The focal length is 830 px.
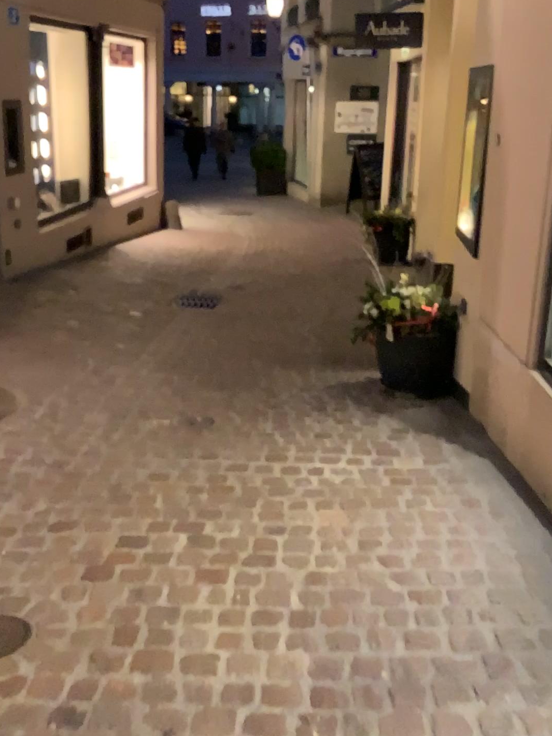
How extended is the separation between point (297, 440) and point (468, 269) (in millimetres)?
1321

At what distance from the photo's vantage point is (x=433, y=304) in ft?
14.2

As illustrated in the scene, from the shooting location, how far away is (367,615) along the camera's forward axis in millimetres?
2373

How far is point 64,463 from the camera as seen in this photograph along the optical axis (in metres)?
3.46

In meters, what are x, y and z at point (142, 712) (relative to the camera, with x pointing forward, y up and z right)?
(2.00, -0.81, -0.32)

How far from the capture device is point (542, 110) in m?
3.26

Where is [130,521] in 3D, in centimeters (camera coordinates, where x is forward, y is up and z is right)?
(296, -54, -51)

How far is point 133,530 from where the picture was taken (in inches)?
114

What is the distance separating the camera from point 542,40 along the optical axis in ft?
10.7

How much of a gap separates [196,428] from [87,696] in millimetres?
1910

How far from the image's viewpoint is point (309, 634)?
2.29 metres

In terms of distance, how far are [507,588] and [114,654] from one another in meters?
1.13

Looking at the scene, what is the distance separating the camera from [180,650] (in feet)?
7.32

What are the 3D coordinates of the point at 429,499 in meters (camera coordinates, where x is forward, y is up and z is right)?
(3.12, -0.48, 0.56)

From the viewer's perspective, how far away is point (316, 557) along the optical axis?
2702mm
